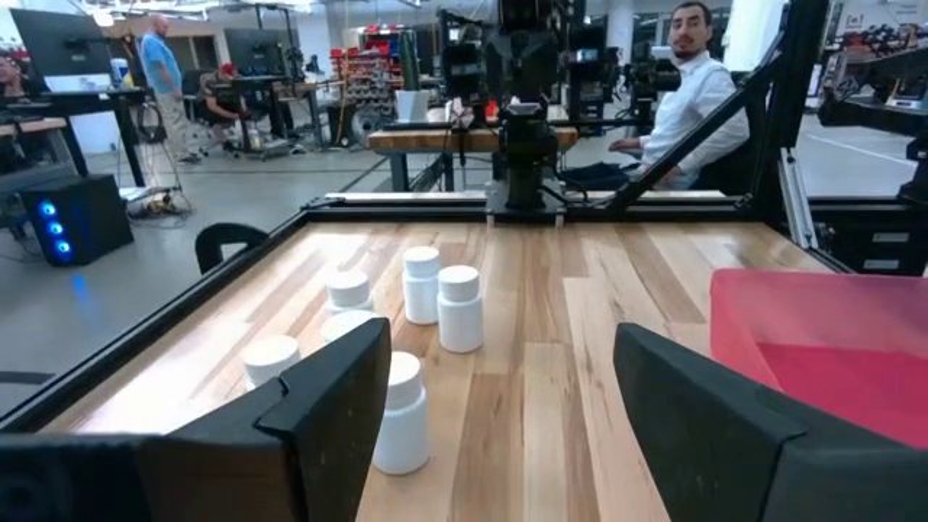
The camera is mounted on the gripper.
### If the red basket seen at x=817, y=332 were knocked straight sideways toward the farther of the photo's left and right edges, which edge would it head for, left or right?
left

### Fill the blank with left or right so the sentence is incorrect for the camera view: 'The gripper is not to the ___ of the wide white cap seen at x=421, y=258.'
right

